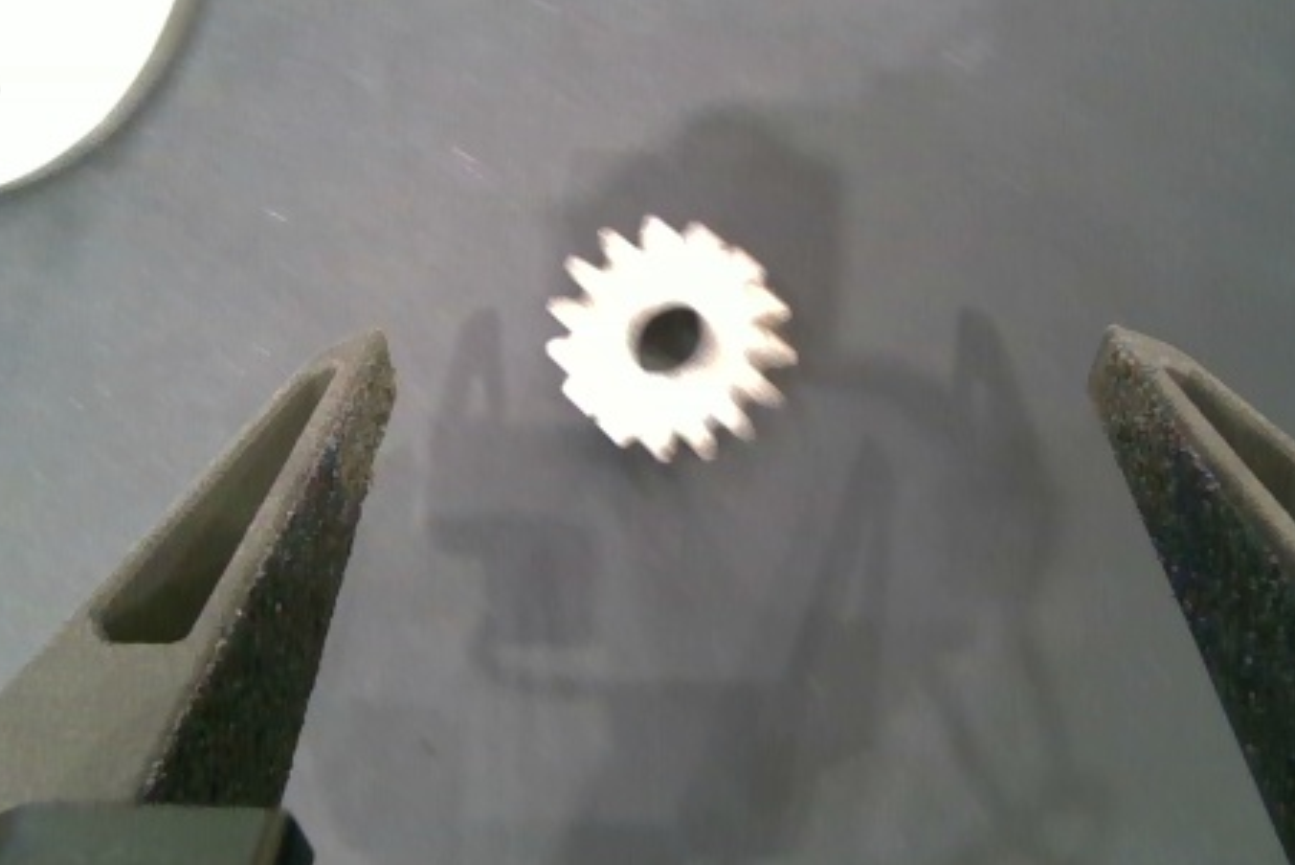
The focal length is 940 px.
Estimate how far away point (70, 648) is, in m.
0.076
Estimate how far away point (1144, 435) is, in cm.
11.2
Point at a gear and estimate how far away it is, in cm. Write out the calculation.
Pixel: (664, 352)
Edges: (595, 418), (746, 253)
Apparent size = sqrt((746 - 595)**2 + (418 - 253)**2) = 224 px
Real size ~ 4.1 cm
Distance = focal length * real size / apparent size = 940 * 4.1 / 224 = 17.2 cm
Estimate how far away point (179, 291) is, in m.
0.200
